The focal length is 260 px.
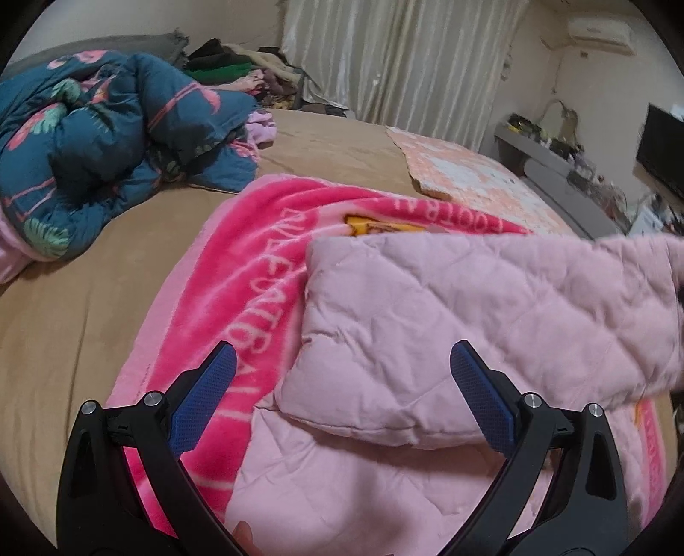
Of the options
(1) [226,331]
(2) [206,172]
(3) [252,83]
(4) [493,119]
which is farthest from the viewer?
(4) [493,119]

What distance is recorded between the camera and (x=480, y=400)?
0.079m

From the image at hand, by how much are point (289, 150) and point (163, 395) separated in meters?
0.804

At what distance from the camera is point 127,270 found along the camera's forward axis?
29.9 centimetres

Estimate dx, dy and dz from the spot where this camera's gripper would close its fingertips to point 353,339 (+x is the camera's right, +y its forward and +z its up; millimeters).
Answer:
(9, 68, -17)

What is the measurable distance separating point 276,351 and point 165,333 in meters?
0.132

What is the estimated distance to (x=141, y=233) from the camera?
1.187ft

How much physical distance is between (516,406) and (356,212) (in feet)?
1.357

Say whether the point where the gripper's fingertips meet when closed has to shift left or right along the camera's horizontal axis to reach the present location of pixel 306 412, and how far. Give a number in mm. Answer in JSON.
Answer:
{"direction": "left", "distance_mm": 25}

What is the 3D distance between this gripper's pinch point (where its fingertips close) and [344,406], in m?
0.068

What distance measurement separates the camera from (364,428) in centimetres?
15.6

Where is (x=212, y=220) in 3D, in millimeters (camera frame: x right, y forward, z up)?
(-198, 364, 80)

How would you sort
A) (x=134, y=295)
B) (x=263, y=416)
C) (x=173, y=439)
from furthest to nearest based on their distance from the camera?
(x=134, y=295), (x=263, y=416), (x=173, y=439)

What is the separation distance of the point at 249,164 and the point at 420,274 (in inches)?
19.18

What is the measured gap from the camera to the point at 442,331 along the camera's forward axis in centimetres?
19.4

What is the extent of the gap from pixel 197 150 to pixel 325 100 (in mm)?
2034

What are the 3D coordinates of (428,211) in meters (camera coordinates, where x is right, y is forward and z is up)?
(0.170, 0.481, 0.118)

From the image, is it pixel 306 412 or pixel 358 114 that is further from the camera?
pixel 358 114

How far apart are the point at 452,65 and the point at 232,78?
6.393ft

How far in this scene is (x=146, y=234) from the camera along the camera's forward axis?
0.361 metres

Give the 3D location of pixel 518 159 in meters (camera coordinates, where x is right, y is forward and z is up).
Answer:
(1.774, 2.022, 1.135)

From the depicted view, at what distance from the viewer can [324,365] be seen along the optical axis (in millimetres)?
185

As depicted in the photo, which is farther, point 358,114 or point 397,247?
point 358,114

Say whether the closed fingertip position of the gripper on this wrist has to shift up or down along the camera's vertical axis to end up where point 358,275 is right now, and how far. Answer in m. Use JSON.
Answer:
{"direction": "up", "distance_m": 0.032}

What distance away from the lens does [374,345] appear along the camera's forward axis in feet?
0.634

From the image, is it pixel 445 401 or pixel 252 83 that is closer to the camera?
pixel 445 401

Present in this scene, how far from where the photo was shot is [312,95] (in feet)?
6.643
